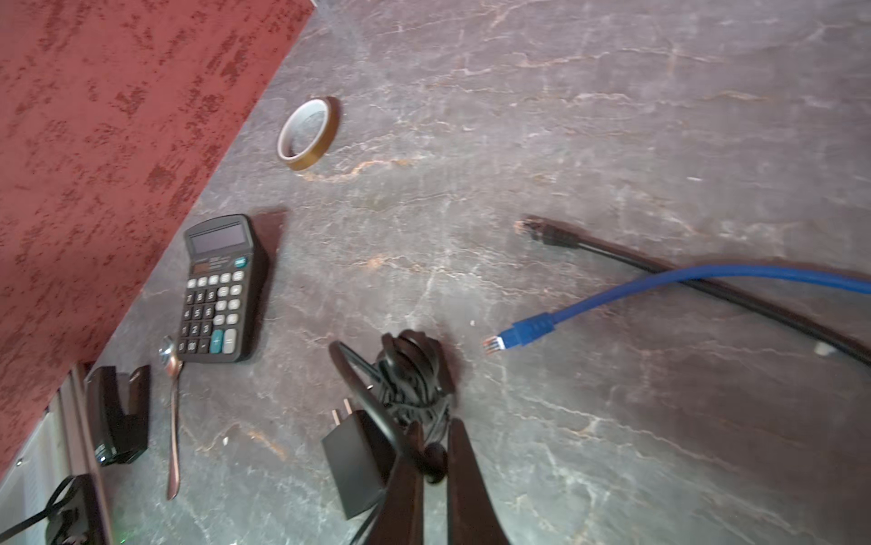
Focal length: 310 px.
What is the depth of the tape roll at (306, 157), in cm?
38.1
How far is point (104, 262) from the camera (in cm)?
48.0
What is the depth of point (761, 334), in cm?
15.2
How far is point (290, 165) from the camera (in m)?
0.382
